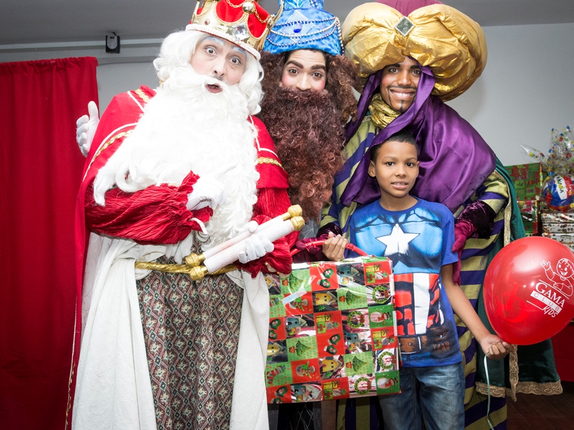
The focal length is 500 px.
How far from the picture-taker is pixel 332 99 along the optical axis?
2.71 m

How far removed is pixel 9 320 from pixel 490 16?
5.22 metres

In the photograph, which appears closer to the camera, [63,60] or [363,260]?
[363,260]

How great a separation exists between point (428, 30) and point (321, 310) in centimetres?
155

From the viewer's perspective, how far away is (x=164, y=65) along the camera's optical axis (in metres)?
2.25

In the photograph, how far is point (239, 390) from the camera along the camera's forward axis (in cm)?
201

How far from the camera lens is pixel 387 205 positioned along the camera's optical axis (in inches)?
102

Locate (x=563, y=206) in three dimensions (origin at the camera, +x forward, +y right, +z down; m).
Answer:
(4.09, 2.25, -0.07)

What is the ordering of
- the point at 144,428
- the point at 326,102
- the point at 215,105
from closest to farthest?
the point at 144,428 < the point at 215,105 < the point at 326,102

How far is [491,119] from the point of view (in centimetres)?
530

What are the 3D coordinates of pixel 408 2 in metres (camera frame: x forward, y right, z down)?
(2.77, 0.67, -1.17)

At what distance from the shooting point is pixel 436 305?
2399mm

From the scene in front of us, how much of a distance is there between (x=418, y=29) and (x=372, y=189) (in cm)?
86

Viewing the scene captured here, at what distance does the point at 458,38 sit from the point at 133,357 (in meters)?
2.20

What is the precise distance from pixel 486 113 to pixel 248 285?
416cm

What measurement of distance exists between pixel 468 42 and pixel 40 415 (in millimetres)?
4004

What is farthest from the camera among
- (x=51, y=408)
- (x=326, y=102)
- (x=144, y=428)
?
(x=51, y=408)

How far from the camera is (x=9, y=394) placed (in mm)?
4002

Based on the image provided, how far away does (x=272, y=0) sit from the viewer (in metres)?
4.57

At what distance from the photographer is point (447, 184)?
8.85 ft

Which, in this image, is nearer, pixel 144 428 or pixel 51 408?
pixel 144 428

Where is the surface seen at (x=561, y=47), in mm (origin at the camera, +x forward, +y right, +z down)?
(5166, 2817, -1723)

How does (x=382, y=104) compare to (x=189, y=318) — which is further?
(x=382, y=104)
